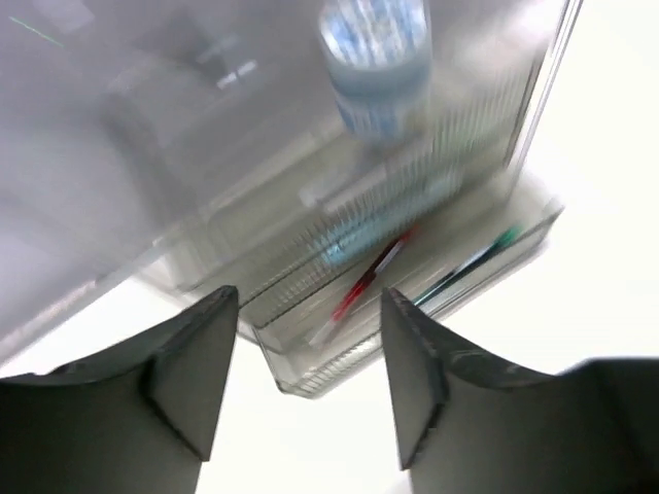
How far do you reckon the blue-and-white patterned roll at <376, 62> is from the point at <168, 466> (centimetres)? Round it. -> 22 centimetres
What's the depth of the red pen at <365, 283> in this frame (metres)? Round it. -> 0.36 metres
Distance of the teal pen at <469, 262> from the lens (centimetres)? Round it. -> 36 centimetres
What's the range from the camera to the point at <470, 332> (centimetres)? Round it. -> 33 centimetres
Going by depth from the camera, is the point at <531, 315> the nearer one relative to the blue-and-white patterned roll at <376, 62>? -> no
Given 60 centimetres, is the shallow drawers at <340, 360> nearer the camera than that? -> yes
